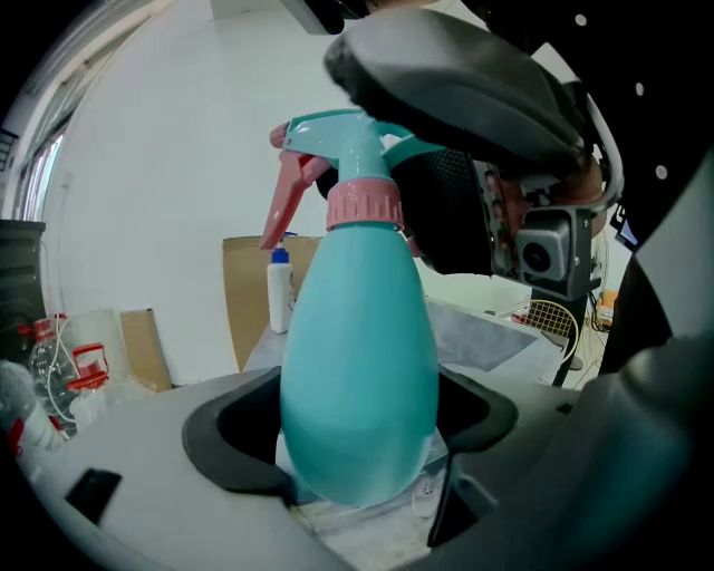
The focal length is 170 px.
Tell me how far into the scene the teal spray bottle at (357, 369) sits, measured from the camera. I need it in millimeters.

Approx. 55 millimeters

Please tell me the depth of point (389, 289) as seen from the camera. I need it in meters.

Approx. 0.064 meters

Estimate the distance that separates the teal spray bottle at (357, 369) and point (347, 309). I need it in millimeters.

Approx. 22 millimeters

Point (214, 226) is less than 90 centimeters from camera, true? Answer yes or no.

Yes

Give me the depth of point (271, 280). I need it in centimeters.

Approx. 25.2 centimeters

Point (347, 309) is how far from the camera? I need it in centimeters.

Approx. 6.1 centimeters

